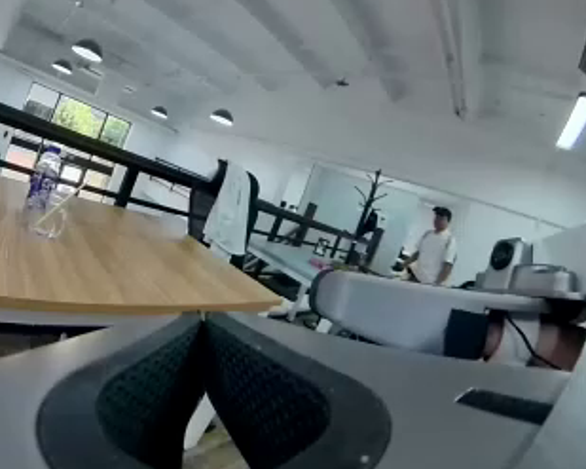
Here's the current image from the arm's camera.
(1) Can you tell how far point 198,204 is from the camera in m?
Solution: about 1.39m
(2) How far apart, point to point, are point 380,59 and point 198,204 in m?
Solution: about 4.22m
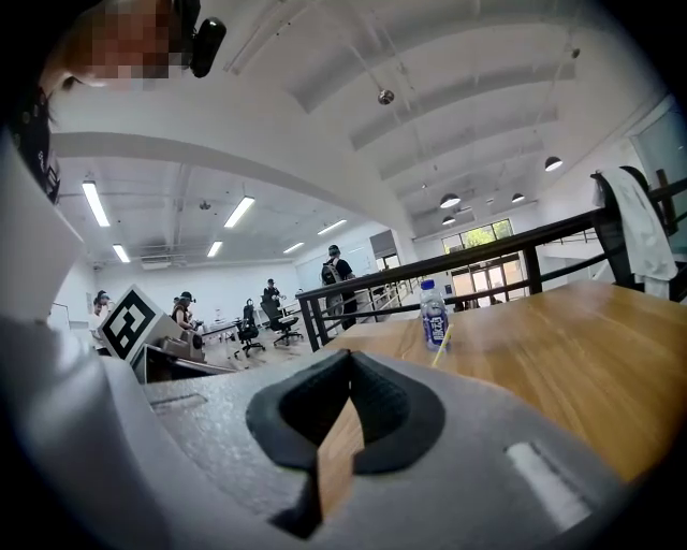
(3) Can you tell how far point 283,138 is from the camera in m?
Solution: about 1.44m
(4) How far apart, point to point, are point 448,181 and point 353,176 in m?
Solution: about 3.54m
